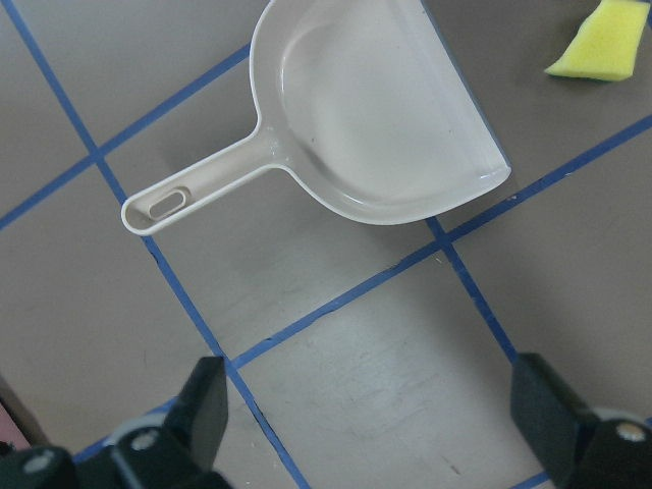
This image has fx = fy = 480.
(1) Along the viewing direction, how far away is the spot at (434, 288)?
Solution: The depth is 43.5 centimeters.
(2) Camera-to-spot at (168, 196) range?
Solution: 36.4 centimeters, roughly.
(3) Is the spot at (507, 172) at less than 100 centimeters from the camera? Write 1 for yes and 0 for no.
Solution: 1
(4) The spot at (308, 303) — depth?
Solution: 44.8 centimeters or so.
